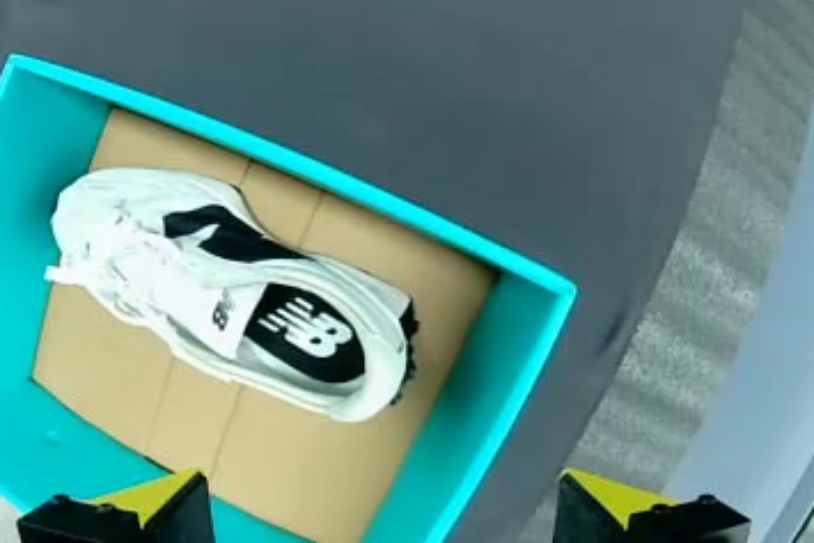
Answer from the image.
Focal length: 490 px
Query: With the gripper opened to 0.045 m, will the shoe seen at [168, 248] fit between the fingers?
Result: Nope
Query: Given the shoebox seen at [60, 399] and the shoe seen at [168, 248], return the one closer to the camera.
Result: shoe
